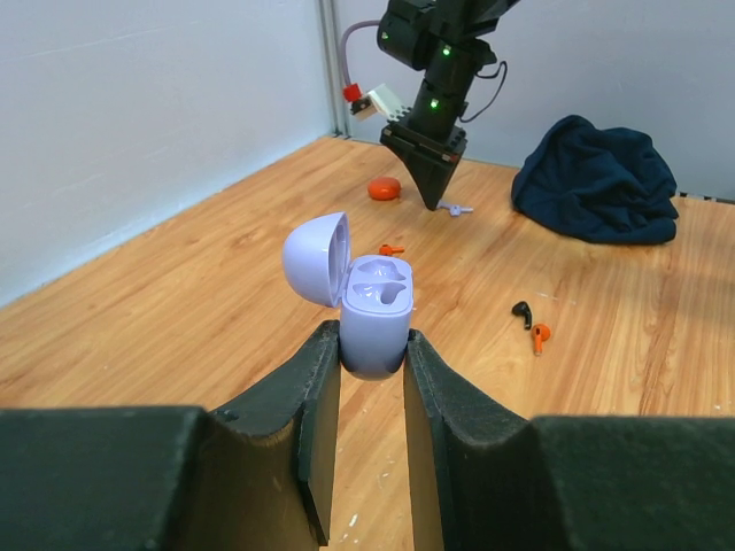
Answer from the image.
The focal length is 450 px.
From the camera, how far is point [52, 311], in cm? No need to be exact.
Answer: Close to 50cm.
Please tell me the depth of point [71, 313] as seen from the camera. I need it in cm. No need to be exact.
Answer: Roughly 50cm.
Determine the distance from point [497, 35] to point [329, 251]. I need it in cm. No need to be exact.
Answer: About 73cm apart.
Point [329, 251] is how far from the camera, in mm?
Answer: Estimated at 125mm.
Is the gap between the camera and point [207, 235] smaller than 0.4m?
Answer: no
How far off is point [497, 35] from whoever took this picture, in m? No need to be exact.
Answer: Point [497, 35] sits about 0.71m away.
